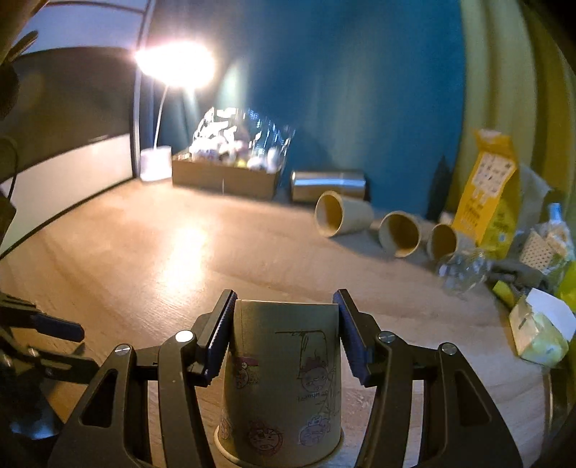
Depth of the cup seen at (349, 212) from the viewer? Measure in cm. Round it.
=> Roughly 33 centimeters.
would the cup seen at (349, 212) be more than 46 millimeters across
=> yep
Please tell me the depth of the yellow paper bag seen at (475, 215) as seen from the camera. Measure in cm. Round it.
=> The camera is 33 centimeters from the yellow paper bag seen at (475, 215).
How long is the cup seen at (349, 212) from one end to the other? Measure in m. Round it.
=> It comes to about 0.10 meters.
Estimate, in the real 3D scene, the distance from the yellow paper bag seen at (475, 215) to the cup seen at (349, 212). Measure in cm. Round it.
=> 28 centimeters
